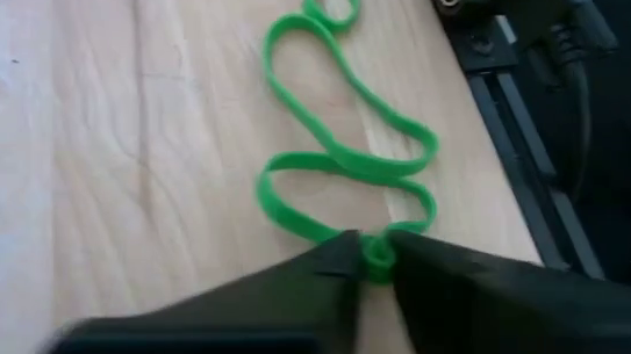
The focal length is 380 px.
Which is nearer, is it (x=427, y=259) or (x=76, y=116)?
(x=427, y=259)

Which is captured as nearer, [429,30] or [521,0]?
[521,0]

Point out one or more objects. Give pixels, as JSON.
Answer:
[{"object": "light green rubber band", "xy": [344, 139]}]

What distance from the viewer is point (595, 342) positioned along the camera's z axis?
0.04 m

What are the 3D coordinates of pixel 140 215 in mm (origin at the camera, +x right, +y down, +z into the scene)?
(-46, 10, 100)

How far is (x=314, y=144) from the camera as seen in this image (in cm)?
11.1

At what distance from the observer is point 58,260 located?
0.311ft

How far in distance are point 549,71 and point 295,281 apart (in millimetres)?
97

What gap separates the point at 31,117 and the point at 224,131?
0.05m

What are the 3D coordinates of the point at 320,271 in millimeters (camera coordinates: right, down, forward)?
(1, 17, 66)

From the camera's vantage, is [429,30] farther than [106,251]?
Yes

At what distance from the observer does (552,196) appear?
0.11 meters

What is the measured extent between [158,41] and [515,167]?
0.12m

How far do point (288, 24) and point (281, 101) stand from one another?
0.03 metres

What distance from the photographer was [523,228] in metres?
0.11

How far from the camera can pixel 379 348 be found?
0.315ft

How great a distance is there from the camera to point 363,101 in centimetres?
11.8

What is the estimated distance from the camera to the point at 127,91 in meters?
0.11
